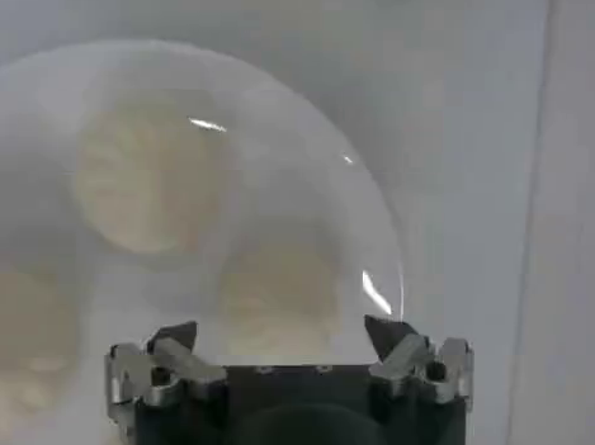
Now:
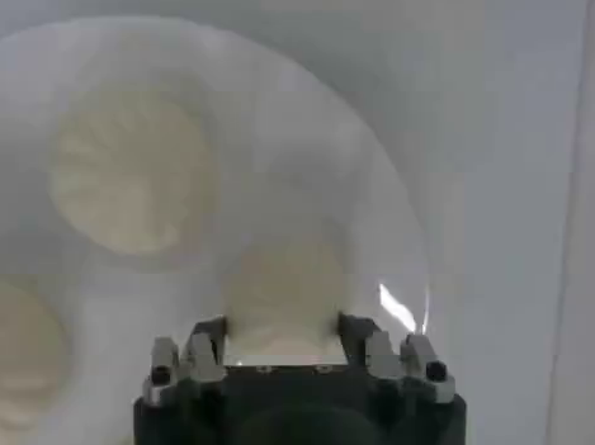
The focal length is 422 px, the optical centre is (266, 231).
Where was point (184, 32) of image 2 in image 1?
[192, 56]
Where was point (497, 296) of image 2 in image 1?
[466, 295]
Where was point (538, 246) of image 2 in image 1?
[500, 250]
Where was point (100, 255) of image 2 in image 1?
[112, 254]
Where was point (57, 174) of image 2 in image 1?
[76, 180]
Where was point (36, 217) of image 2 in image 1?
[55, 218]
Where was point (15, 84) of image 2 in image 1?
[43, 99]
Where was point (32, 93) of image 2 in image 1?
[57, 107]
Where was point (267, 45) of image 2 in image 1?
[260, 68]
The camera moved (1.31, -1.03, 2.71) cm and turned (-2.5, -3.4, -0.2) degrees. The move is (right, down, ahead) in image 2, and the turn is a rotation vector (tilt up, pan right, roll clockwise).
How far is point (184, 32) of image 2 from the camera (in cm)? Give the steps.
Match in image 1: (192, 56)
Lens distortion: small
Corrected for the turn = (192, 56) rotated by (2.5, 3.4, 0.2) degrees = (217, 35)
Shift in x = 217 - 184 = 33 px
Pixels from centre = 217 - 266 = -49 px
Depth = (focal length · move right - pixels from centre · move ahead) / shift = (422 · 1.31 - (-49) · 2.71) / 33 = (552.82 - (-132.79)) / 33 = 685.61 / 33 = 20.8 cm
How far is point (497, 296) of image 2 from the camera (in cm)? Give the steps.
Match in image 1: (466, 295)
Lens distortion: small
Corrected for the turn = (466, 295) rotated by (2.5, 3.4, 0.2) degrees = (496, 279)
Shift in y = 279 - 296 = -17 px
Pixels from centre = 279 - 231 = 48 px
Depth = (focal length · move down - pixels from centre · move ahead) / shift = (422 · (-1.03) - 48 · 2.71) / (-17) = (-434.66 - 130.08) / (-17) = -564.74 / (-17) = 33.2 cm
